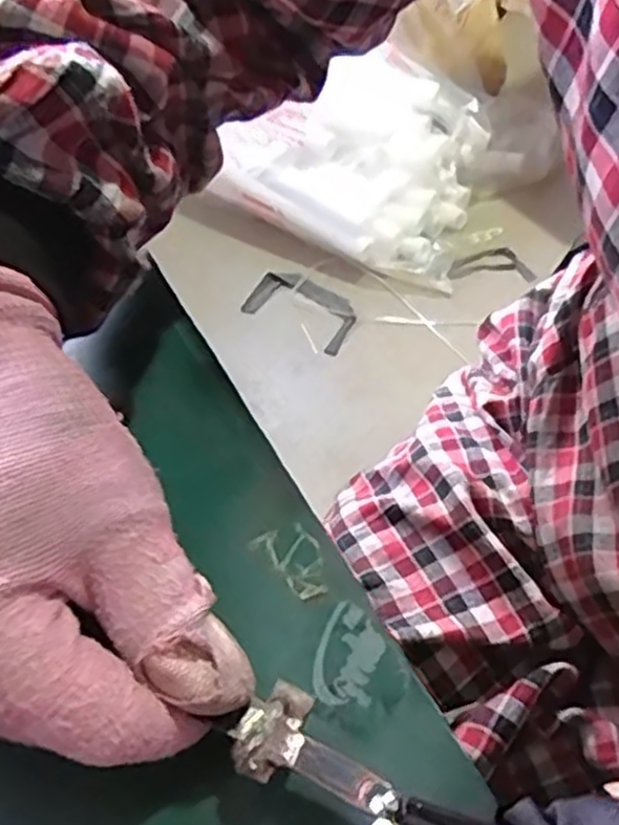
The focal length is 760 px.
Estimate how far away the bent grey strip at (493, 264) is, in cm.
136.6
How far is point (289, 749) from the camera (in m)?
0.184
